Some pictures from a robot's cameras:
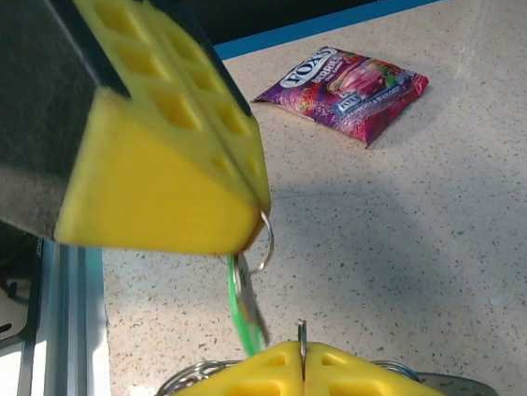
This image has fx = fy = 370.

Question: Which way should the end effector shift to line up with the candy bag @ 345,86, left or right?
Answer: right

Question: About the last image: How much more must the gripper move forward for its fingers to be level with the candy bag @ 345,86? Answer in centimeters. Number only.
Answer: 36.2

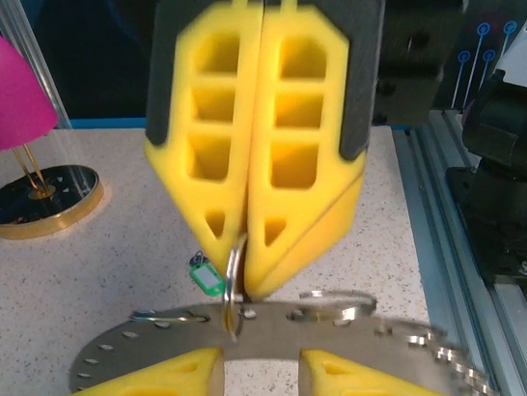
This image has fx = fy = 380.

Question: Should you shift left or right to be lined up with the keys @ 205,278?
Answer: left

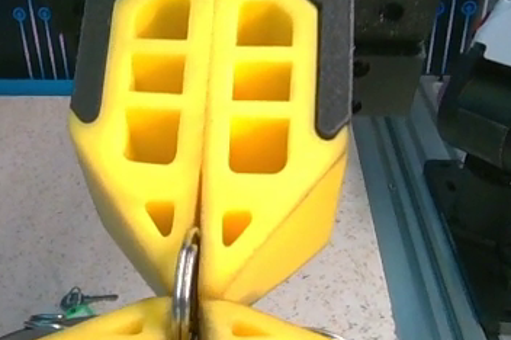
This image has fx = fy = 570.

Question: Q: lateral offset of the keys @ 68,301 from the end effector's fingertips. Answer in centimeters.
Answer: left 8.8

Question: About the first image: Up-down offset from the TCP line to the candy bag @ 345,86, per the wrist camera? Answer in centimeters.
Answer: up 3.1

